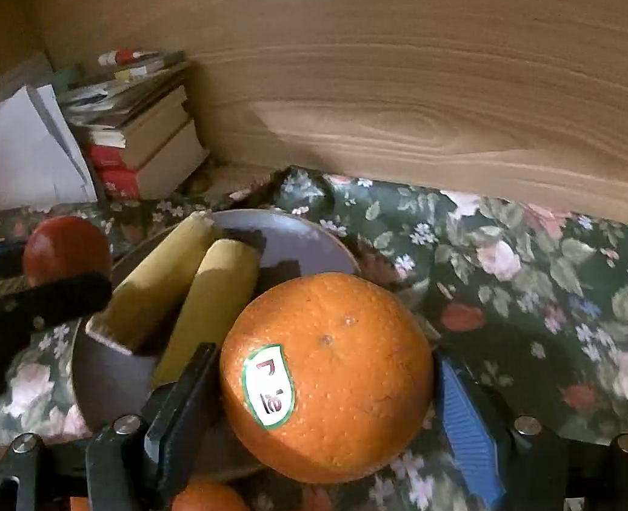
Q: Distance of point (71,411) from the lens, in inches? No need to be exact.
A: 8 in
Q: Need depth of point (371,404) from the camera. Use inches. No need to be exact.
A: 3 in
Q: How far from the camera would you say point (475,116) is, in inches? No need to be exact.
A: 10 in
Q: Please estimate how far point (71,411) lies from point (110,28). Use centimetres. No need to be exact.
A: 39 cm
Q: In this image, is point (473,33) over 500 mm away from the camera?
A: no
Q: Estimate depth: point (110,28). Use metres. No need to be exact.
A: 0.32 m
